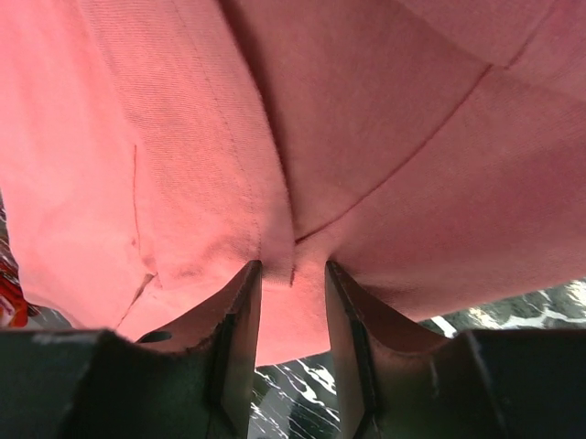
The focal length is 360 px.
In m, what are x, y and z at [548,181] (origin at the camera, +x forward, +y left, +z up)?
(0.092, -0.066, 0.011)

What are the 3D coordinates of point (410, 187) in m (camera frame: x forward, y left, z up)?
(0.112, -0.036, 0.011)

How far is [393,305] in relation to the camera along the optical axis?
14.3 cm

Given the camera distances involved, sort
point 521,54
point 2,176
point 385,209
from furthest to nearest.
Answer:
point 2,176 → point 385,209 → point 521,54

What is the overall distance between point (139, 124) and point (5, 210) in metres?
0.27

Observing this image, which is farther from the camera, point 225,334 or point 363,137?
point 363,137

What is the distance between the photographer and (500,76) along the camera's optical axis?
81mm

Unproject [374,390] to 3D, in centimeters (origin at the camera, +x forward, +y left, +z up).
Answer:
(6.2, -1.3, -2.9)

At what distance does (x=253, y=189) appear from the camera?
138mm

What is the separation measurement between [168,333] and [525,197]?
0.10m

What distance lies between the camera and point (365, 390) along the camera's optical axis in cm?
6.7

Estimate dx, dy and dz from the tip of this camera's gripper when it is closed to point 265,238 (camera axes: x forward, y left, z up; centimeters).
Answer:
(0.1, 1.1, 1.3)

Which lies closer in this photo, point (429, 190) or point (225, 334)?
point (225, 334)

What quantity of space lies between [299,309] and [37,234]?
258mm

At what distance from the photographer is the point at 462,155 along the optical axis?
0.10 meters

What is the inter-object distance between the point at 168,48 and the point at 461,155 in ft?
0.31

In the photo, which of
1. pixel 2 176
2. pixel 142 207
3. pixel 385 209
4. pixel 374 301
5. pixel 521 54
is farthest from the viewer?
pixel 2 176

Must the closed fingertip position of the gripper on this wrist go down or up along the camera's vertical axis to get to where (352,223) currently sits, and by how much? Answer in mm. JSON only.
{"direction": "up", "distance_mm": 19}

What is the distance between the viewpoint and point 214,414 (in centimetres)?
6.8

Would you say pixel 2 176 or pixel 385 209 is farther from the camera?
pixel 2 176

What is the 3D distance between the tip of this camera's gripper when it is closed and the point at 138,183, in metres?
0.09

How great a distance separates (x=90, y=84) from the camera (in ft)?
0.49

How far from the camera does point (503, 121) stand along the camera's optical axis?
0.288 ft

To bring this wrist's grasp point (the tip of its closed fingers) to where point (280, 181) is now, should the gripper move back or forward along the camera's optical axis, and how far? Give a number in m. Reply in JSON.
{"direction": "back", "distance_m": 0.019}

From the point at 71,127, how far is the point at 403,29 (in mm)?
168

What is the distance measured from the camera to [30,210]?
0.29m

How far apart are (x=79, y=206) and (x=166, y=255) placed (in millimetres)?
81
